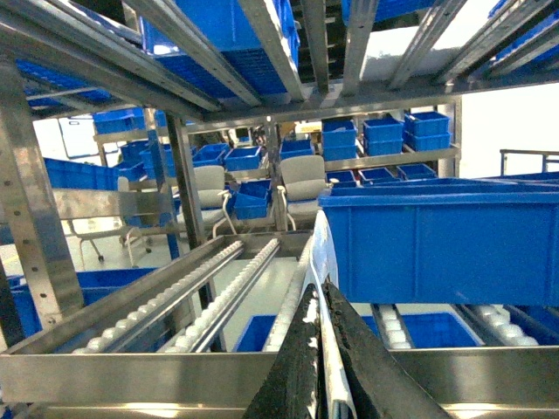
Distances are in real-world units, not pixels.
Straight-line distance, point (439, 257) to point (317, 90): 32.3 in.
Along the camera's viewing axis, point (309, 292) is 3.5 in out.
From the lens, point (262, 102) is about 47.6 in away.
